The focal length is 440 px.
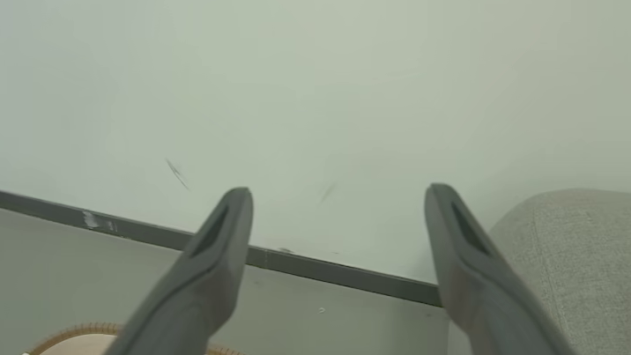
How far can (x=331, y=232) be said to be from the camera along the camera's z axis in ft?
2.284

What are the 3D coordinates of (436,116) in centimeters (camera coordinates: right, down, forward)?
(15.2, -7.5, 54.3)

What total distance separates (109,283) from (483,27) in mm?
688

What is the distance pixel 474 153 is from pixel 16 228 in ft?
2.767

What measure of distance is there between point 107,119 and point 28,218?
1.136ft

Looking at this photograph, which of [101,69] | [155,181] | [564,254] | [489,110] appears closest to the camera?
[564,254]

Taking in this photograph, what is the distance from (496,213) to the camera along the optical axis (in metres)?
0.594

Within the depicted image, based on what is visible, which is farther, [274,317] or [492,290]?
[274,317]

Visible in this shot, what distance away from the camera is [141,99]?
0.652 meters

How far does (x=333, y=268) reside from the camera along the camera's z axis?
0.737 metres

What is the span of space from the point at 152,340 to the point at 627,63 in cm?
54.1

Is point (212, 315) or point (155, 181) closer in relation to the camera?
point (212, 315)

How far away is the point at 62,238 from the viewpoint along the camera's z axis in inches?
32.34

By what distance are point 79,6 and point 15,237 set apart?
480 millimetres

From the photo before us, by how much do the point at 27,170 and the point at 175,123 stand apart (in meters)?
0.370

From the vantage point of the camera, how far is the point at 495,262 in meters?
0.081

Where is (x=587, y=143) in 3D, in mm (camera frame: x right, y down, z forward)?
(321, -40, 509)

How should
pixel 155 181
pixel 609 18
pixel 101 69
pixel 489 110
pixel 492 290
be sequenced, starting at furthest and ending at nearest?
pixel 155 181 → pixel 101 69 → pixel 489 110 → pixel 609 18 → pixel 492 290

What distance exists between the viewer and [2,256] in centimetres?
77.3

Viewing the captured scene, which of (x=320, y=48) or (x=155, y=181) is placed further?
(x=155, y=181)

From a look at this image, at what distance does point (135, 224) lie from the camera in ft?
2.653

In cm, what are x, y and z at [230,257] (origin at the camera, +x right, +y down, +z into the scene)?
(-1.7, 1.6, 8.9)

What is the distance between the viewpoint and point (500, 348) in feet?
0.223
